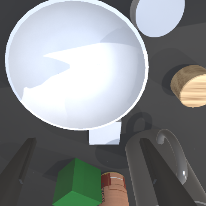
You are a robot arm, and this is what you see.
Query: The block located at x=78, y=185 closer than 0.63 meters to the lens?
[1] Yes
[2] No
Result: [1]
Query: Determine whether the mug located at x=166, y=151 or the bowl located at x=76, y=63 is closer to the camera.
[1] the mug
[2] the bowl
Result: [2]
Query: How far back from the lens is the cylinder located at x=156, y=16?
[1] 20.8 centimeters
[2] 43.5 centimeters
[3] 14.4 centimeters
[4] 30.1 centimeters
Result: [3]
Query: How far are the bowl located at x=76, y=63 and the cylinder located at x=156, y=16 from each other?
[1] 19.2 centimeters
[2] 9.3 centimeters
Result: [2]
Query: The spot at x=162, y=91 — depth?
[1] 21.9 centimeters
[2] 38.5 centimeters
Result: [1]
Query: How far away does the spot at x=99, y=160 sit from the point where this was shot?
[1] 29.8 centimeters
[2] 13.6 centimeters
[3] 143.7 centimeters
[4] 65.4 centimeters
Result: [1]
